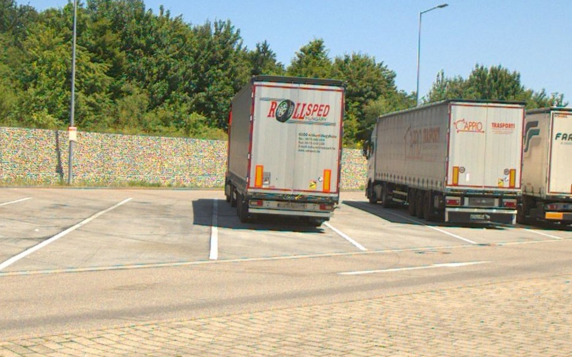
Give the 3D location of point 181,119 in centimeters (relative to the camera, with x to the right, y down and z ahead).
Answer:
(-618, -334, 5788)

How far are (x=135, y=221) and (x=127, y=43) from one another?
3100 cm

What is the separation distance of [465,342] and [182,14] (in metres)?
51.7

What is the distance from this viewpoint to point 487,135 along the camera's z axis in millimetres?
32476

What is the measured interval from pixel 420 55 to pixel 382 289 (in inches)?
2269

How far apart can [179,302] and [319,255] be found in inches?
348

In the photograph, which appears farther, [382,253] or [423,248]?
[423,248]

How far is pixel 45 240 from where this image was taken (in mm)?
20704

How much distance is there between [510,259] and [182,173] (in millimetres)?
35229

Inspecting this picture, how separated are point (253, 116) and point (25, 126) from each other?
2509 cm

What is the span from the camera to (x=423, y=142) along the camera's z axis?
3596 cm

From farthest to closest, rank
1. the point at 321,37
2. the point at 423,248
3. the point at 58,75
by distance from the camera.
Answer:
1. the point at 321,37
2. the point at 58,75
3. the point at 423,248

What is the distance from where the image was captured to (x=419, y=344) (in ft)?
28.2

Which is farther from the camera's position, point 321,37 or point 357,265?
point 321,37

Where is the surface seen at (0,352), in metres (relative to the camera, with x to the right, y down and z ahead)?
(-2.19, 1.28, 7.43)

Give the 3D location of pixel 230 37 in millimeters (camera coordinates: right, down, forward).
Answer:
(-3507, -8498, 61832)

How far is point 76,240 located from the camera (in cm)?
2104

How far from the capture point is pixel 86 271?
15955 mm

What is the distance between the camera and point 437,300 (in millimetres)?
11714

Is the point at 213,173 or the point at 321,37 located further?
the point at 321,37

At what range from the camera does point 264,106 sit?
26584 millimetres

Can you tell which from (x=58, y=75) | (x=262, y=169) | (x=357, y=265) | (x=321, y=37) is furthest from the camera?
(x=321, y=37)

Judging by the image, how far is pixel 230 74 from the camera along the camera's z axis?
6102 centimetres
